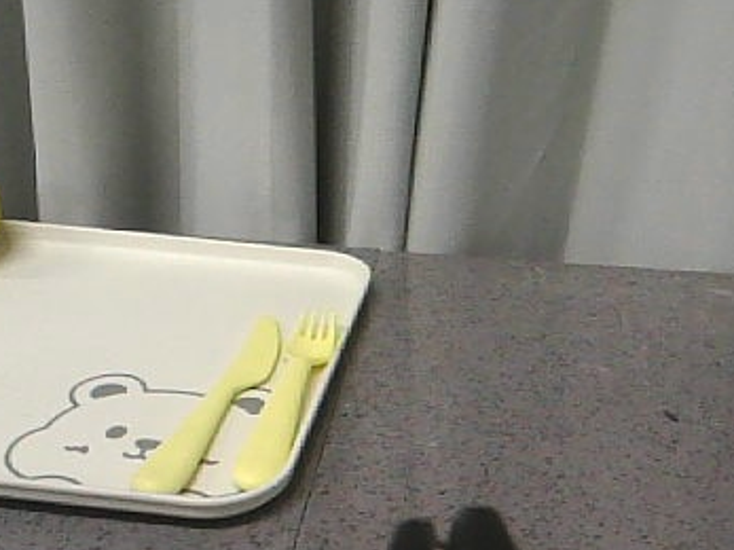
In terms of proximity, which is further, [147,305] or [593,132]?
[593,132]

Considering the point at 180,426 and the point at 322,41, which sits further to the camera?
the point at 322,41

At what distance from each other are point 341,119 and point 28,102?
0.219 m

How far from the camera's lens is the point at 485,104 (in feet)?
2.208

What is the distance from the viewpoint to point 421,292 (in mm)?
651

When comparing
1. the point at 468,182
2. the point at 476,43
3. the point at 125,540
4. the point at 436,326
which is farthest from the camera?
the point at 468,182

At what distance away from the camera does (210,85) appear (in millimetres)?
691

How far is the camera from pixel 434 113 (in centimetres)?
67.7

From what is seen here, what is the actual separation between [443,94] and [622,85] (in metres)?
0.120

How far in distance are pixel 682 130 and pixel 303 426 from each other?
0.350m

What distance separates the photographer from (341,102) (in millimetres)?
694

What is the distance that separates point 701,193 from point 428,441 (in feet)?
1.001

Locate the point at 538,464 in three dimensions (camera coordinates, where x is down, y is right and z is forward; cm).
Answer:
(8.9, 8.0, 48.2)

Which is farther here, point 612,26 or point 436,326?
point 612,26

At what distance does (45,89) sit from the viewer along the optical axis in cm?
69.7

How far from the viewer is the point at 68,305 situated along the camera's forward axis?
1.997 ft

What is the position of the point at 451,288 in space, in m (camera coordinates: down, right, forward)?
(0.009, 0.054, 0.656)

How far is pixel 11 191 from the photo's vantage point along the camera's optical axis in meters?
0.760

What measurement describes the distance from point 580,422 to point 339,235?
26.8cm

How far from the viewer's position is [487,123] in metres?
0.680

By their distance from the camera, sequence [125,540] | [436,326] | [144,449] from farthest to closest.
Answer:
1. [436,326]
2. [144,449]
3. [125,540]

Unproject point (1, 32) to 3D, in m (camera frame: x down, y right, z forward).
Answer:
(-0.161, -0.242, 0.722)

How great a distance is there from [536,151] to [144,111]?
26.8 centimetres
